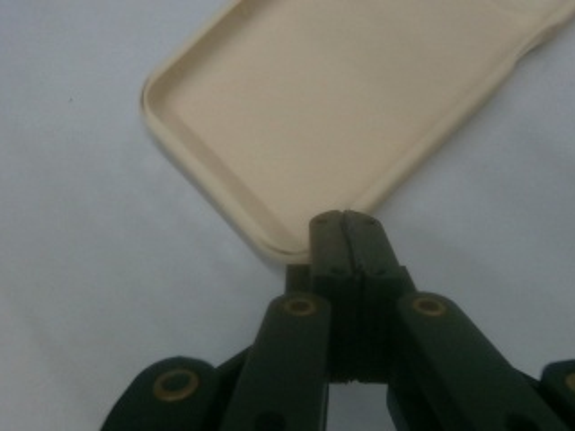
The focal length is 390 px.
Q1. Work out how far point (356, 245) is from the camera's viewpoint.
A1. 3 in.

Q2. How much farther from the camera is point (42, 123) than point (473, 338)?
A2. 3 in.

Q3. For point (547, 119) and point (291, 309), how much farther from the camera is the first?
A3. 2 in.

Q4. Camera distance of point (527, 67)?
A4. 5 in.

